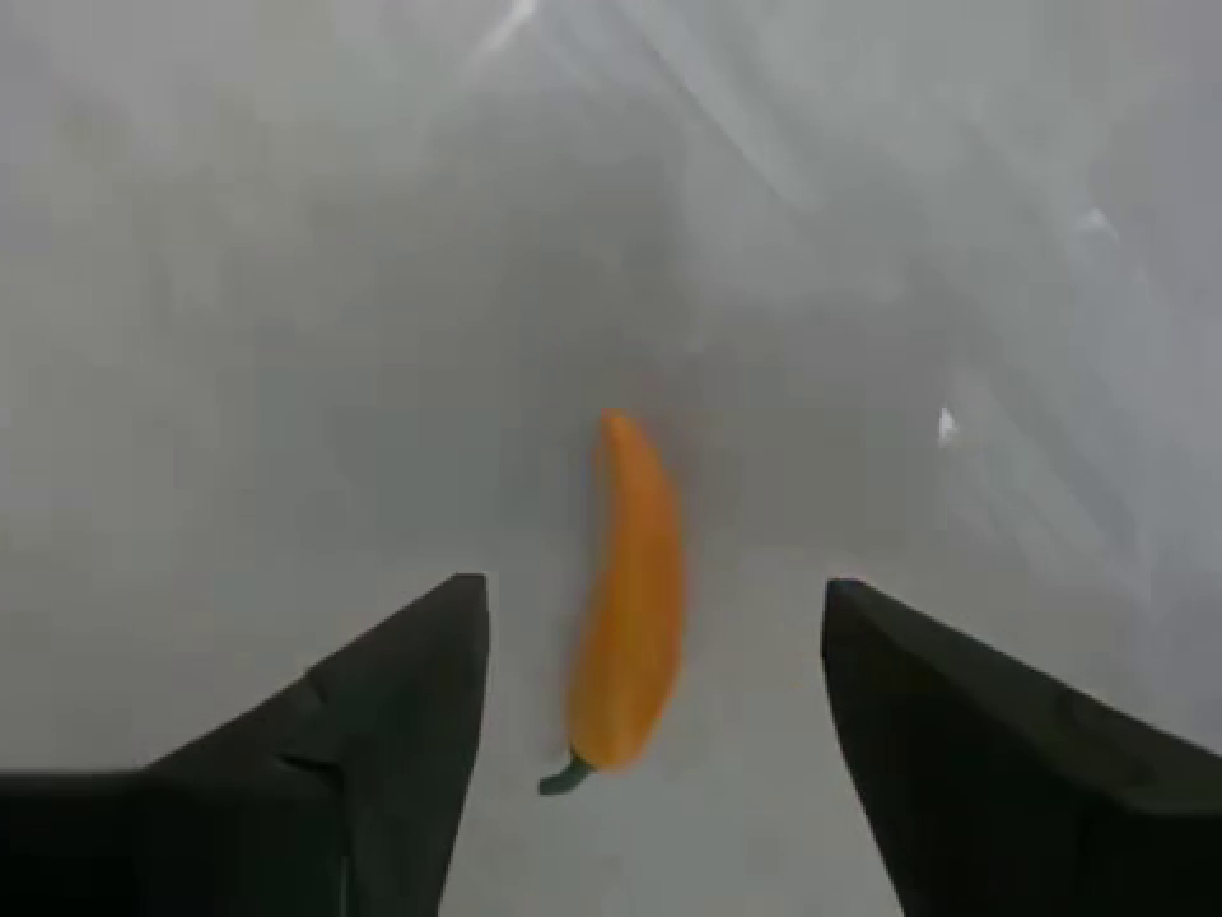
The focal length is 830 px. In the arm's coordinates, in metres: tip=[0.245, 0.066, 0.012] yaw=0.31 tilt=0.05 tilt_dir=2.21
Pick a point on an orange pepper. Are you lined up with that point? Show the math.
Orange pepper: pixel (627, 599)
Spot straight below the gripper: (659, 554)
Error right in the picture ≈ -0.006 m
Error up in the picture ≈ -0.008 m
Picture right, in the arm's axes = (cos(yaw), sin(yaw)) = (cos(0.31), sin(0.31)) = (0.952, 0.305)
Picture up, in the arm's axes = (-sin(yaw), cos(yaw)) = (-0.305, 0.952)
Move = error right × picture right + error up × picture up = -0.006 × (0.952, 0.305) + (-0.008) × (-0.305, 0.952) = (-0.003, -0.009) m
Goal = tip + move = (0.245, 0.066) + (-0.003, -0.009) = (0.242, 0.057) m
Distance to move = √((-0.003)² + (-0.009)²) = 0.009 m
Lined up (within 0.02 m)? 0.009 < 0.02, so yes
